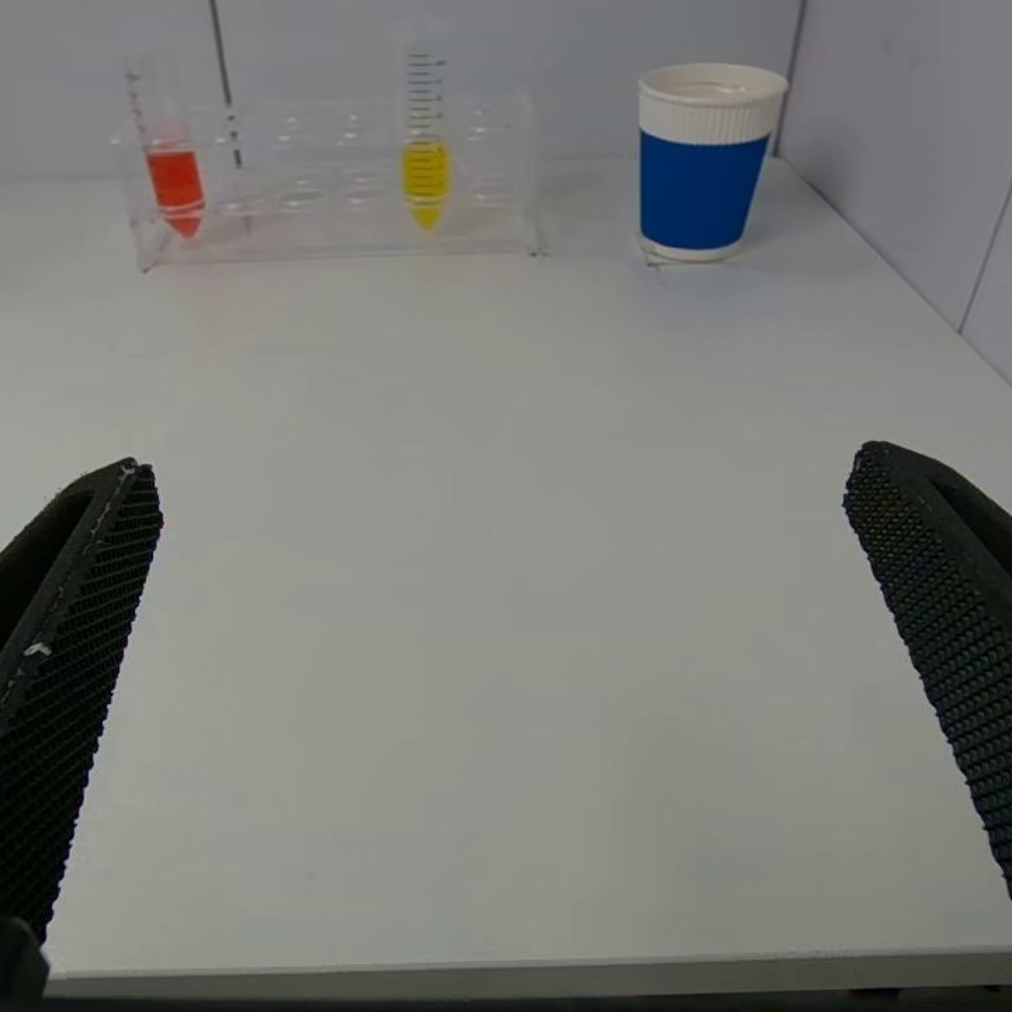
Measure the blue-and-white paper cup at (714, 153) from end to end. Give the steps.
True span ≈ 10.7 cm
Edge pixels: (714, 63), (714, 259)
Span in the image = 259 - 63 = 196 px
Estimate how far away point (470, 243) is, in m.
0.541
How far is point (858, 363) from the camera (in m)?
0.426
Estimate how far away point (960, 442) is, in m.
0.374
